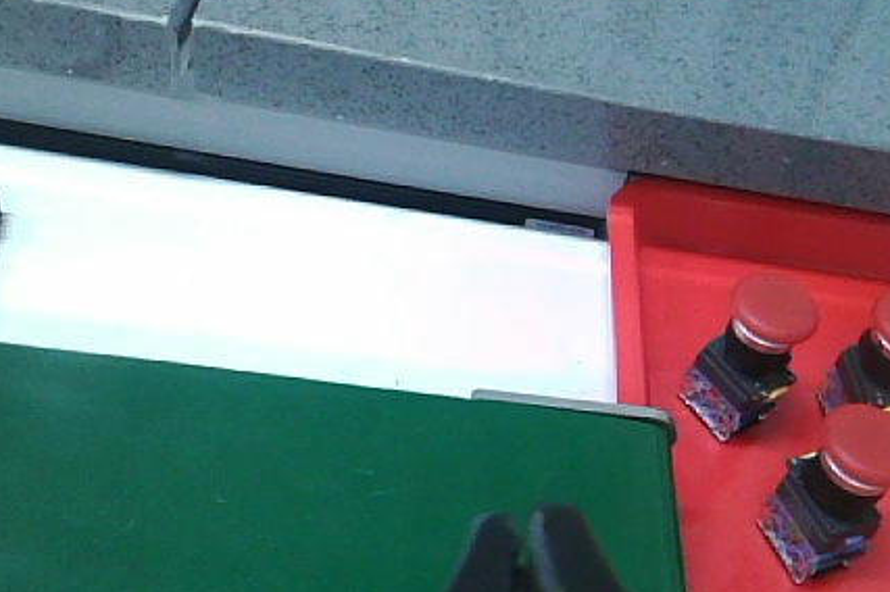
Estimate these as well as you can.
[request] What's the actual width across the red button @ (774,309) in centimeters? Answer in JSON.
[reply] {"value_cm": 3.5}
[request] Where along the depth axis is the red button @ (774,309), counting from the camera in centimeters? Answer in JSON.
[reply] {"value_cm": 43.0}
